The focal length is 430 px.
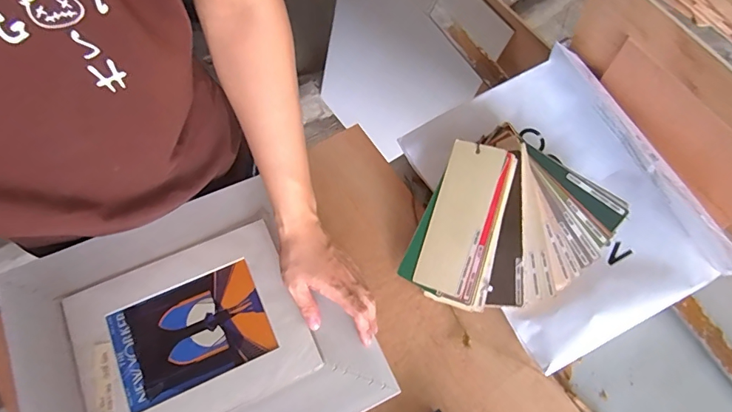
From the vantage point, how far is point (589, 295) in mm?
549

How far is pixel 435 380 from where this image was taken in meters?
0.54

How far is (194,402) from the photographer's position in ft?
1.58

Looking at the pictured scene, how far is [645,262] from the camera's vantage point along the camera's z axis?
1.836 feet

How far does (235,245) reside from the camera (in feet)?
1.80

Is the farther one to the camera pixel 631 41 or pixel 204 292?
pixel 631 41

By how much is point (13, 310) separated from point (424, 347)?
19.55 inches

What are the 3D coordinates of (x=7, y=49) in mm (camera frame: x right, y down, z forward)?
(-189, -82, 236)

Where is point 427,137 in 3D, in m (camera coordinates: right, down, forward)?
(0.091, -0.098, 0.632)

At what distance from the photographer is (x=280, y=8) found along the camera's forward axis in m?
0.39

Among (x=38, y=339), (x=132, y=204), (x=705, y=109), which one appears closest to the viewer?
(x=132, y=204)

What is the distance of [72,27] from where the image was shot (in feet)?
0.81

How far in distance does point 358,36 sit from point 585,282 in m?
0.98

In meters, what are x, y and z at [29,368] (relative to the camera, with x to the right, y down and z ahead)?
(-0.381, 0.185, 0.490)

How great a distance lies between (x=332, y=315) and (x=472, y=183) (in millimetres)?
244

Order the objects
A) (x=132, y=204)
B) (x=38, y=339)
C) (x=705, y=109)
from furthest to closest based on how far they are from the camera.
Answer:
(x=705, y=109) → (x=38, y=339) → (x=132, y=204)

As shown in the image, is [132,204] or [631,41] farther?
[631,41]

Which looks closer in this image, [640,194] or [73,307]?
[73,307]

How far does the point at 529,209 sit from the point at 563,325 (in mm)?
155

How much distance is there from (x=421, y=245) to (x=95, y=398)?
1.387 ft

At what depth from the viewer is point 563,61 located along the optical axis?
64.5 cm

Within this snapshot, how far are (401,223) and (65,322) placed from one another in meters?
0.43

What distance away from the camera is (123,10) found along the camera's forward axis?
25.6 cm
